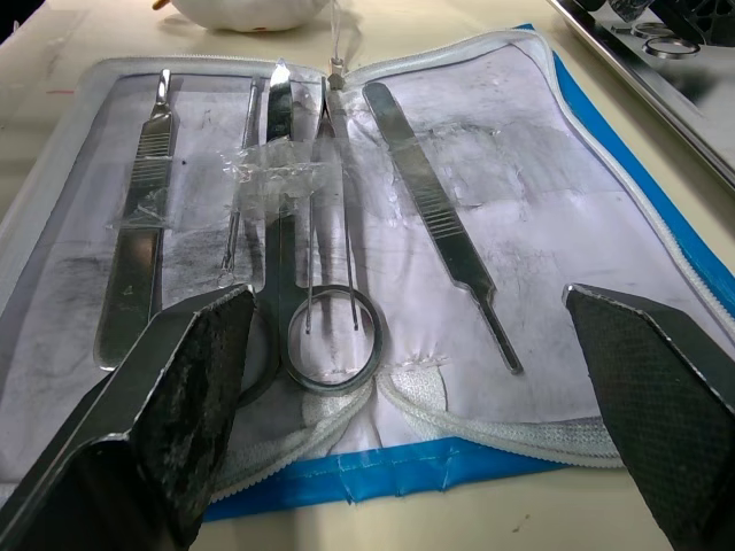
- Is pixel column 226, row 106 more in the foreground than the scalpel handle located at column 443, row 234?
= No
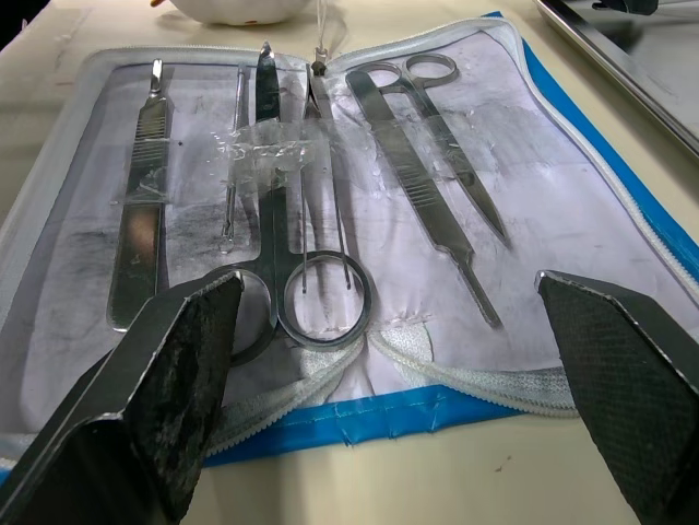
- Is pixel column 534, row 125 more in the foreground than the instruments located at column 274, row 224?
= No
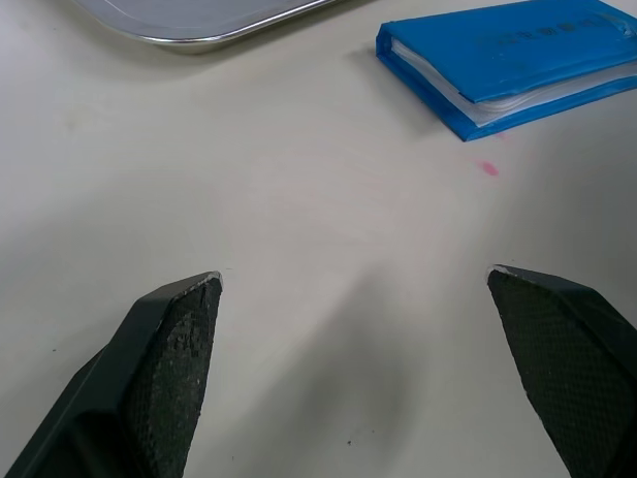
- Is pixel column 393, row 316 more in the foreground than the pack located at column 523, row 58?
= Yes
